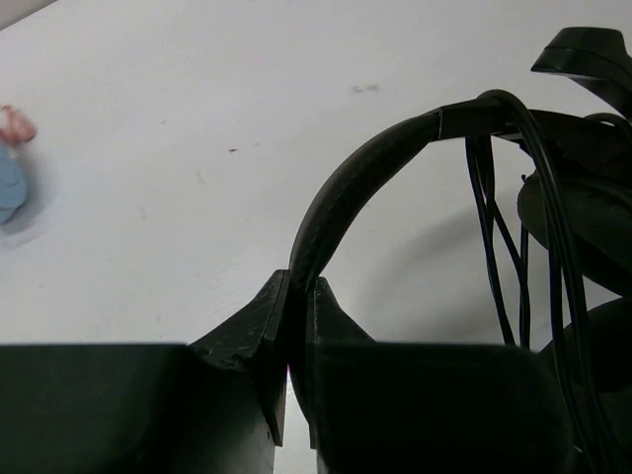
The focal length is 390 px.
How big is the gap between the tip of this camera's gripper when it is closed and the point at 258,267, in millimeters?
188

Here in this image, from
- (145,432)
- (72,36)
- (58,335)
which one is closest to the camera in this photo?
(145,432)

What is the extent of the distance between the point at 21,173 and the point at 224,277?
241mm

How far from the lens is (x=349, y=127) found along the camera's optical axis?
35.2 cm

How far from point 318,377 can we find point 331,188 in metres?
0.098

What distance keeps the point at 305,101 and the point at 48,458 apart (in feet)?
1.216

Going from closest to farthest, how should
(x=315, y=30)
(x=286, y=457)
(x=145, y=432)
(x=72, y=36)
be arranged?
(x=145, y=432), (x=286, y=457), (x=315, y=30), (x=72, y=36)

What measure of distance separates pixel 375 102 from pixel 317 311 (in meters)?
0.299

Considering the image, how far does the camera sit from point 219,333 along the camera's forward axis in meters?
0.086

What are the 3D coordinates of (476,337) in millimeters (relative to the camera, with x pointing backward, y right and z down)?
(-288, 120, 72)

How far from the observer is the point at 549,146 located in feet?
0.449

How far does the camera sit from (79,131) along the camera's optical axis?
40.8cm

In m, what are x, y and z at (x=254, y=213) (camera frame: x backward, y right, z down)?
(-0.347, -0.055, -0.024)

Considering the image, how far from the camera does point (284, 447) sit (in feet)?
0.953

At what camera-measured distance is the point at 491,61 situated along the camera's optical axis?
0.344 metres

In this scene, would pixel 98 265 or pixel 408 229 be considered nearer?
pixel 408 229

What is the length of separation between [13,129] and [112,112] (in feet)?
0.364

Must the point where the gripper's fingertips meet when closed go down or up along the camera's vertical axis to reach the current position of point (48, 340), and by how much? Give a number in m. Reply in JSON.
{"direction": "down", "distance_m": 0.074}

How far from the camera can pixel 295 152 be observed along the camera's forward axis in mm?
355

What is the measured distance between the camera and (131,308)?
0.344 metres

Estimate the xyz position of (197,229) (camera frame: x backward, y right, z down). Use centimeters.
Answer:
(-35.2, -10.8, -1.0)

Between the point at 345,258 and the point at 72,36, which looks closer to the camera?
the point at 345,258

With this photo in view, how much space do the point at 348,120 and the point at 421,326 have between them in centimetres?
19.1

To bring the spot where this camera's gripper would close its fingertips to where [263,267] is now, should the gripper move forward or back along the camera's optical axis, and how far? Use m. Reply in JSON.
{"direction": "forward", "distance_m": 0.182}

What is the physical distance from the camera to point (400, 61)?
36.1 centimetres

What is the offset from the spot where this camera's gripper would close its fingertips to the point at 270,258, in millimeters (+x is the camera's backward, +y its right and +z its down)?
(-184, -33, -2)

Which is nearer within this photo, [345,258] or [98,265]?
[345,258]
